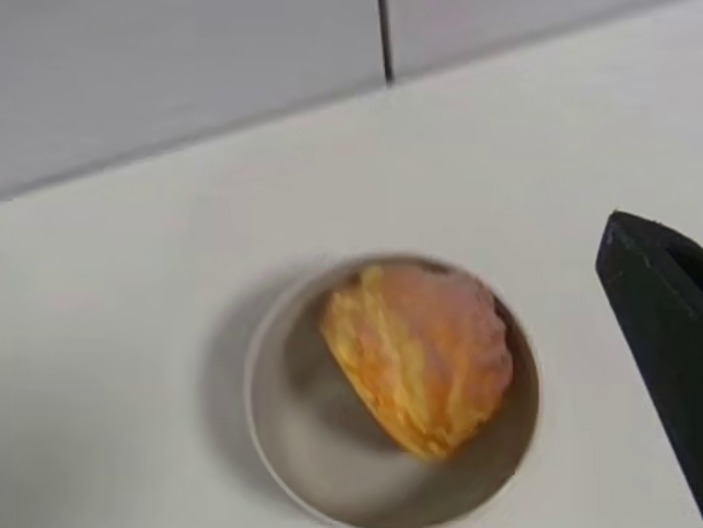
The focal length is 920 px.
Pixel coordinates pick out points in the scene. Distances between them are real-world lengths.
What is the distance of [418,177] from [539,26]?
3.77 inches

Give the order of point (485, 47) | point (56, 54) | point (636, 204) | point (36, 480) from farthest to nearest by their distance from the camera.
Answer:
1. point (485, 47)
2. point (636, 204)
3. point (36, 480)
4. point (56, 54)

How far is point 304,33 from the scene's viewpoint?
1.403 ft

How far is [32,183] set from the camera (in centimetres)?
47.8

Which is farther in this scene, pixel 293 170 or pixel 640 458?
pixel 293 170

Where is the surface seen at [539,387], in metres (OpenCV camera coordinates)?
(0.072, 0.049, 0.383)

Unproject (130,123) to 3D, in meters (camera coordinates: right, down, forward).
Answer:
(-0.112, -0.071, 0.453)

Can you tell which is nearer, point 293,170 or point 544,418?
point 544,418

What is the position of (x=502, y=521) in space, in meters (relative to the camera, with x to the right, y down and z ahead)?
(0.060, 0.106, 0.397)

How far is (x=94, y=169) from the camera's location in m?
0.48

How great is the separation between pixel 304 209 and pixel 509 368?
0.463 feet

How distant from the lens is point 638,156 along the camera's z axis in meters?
0.46

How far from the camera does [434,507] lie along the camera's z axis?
390 mm

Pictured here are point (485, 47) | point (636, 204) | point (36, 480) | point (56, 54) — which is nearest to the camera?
point (56, 54)

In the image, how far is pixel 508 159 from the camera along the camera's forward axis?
0.46 meters

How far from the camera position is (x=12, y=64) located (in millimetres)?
389

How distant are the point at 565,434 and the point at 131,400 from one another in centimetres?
19.4

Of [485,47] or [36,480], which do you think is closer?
[36,480]

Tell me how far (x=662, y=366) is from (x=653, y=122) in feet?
1.22

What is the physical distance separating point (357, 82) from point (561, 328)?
6.15 inches

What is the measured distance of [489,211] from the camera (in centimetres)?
45.2

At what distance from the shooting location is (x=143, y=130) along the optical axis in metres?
0.46

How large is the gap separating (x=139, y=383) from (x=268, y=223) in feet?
0.33
